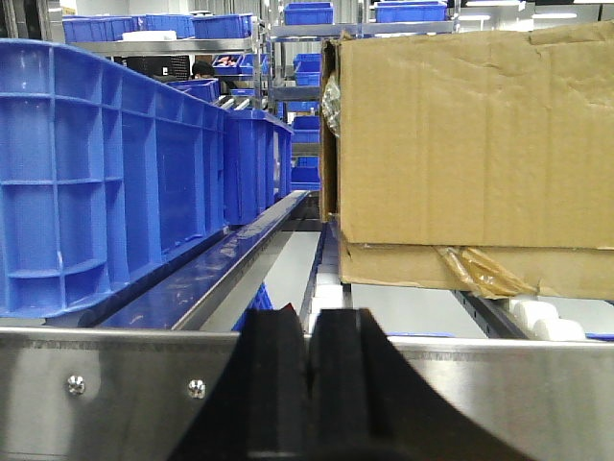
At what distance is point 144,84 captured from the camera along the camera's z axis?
37.3 centimetres

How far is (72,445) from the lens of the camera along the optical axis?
21.7 cm

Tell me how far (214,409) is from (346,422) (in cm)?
2.2

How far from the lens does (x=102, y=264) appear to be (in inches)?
12.78

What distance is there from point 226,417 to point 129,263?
0.31 metres

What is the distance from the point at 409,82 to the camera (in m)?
0.35

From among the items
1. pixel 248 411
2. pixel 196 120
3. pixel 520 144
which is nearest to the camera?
pixel 248 411

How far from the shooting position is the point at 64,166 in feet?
0.95

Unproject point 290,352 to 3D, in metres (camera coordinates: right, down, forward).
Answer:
(-0.003, 0.027, 0.094)

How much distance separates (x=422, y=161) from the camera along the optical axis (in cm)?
35.8

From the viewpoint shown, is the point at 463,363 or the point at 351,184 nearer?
the point at 463,363

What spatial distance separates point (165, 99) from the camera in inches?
16.60

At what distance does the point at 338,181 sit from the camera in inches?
14.73

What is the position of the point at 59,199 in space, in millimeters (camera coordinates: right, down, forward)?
(-150, -10, 291)

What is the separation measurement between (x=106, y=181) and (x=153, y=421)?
0.17m

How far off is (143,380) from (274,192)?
2.210 feet

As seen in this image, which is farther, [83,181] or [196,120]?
[196,120]

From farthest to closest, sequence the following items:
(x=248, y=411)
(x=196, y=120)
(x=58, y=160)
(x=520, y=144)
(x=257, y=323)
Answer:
(x=196, y=120) > (x=520, y=144) > (x=58, y=160) > (x=257, y=323) > (x=248, y=411)

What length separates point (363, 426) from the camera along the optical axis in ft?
0.24

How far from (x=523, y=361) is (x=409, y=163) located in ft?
0.59

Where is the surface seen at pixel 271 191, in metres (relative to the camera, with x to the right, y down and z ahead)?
(-0.059, -0.042, 0.812)

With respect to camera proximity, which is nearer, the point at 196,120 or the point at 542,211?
the point at 542,211

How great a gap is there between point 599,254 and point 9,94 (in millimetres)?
393
